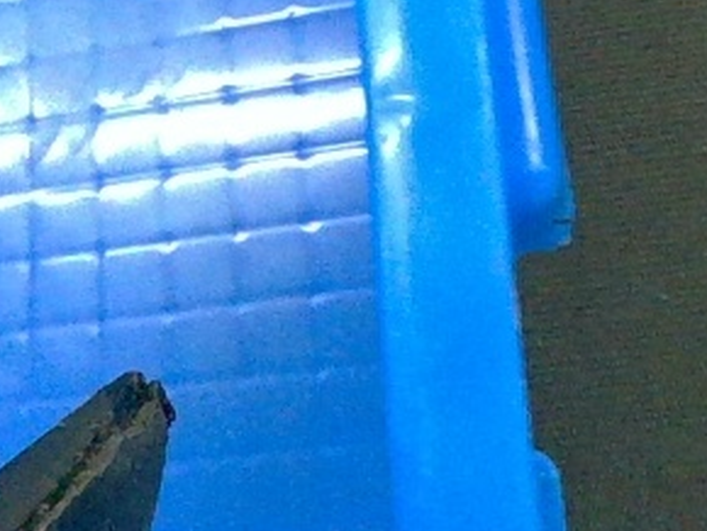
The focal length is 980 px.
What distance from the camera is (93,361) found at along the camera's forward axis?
0.291 meters

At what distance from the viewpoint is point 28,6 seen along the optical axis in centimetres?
31.6

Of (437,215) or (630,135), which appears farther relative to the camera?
(630,135)

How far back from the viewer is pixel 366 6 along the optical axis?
0.109 metres

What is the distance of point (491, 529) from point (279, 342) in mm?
178

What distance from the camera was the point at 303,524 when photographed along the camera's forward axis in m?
0.270

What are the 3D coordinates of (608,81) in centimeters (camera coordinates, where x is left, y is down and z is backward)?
(-7.6, -5.5, -28.2)

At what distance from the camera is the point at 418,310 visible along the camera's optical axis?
107 mm

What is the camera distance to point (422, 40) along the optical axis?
0.109 meters

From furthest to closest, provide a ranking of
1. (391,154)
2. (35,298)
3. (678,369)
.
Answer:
(35,298) > (678,369) > (391,154)

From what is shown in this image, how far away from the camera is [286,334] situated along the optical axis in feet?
0.914

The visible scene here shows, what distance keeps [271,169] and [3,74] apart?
0.095 meters

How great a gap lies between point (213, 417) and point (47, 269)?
0.068 meters

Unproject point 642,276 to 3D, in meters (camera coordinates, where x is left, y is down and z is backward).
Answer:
(-0.082, 0.003, -0.270)

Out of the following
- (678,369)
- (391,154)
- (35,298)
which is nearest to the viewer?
(391,154)

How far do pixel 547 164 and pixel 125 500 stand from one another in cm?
5.9

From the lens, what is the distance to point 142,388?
103 mm

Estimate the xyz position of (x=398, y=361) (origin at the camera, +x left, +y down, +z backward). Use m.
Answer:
(-0.005, 0.010, -0.105)

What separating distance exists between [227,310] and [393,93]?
7.21 inches

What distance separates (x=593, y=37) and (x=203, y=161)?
0.402 feet

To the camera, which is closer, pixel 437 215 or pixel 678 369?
pixel 437 215

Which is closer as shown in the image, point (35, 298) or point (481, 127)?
point (481, 127)

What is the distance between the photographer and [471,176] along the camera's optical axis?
0.352 ft
